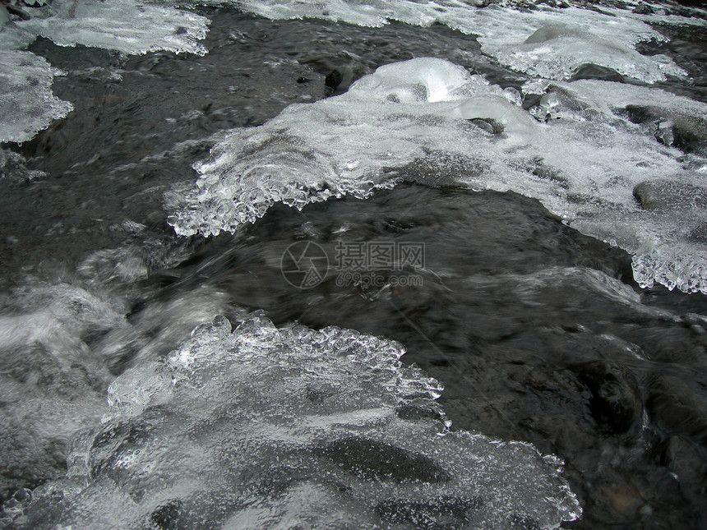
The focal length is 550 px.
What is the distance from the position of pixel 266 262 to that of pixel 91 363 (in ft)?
3.06

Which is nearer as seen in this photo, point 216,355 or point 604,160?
point 216,355

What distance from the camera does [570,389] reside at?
2037mm

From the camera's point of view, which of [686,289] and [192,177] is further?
[192,177]

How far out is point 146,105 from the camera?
4.48 m

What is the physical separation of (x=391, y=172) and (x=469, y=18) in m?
4.64

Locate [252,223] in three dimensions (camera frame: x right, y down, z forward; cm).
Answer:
(-58, -24, 320)

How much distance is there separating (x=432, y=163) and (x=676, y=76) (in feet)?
11.7

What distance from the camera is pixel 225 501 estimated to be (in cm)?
162

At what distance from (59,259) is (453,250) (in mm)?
2128

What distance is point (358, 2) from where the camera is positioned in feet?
23.6

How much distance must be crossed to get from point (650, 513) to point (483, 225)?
174cm

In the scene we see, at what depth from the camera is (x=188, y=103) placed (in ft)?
14.9

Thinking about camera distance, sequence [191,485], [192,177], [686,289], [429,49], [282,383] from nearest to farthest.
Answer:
[191,485] → [282,383] → [686,289] → [192,177] → [429,49]

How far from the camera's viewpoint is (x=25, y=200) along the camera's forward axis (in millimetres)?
3457

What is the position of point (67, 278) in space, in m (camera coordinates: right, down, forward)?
(-1.51, 0.07, 2.92)

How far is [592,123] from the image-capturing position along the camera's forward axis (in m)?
4.39

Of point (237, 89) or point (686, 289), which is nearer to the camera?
point (686, 289)

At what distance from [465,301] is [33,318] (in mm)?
2026

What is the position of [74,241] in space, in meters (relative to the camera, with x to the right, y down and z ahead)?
(-1.59, -0.13, 3.15)

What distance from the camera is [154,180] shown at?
3.67 meters

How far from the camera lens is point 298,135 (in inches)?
156

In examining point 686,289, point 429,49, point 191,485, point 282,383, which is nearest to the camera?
point 191,485
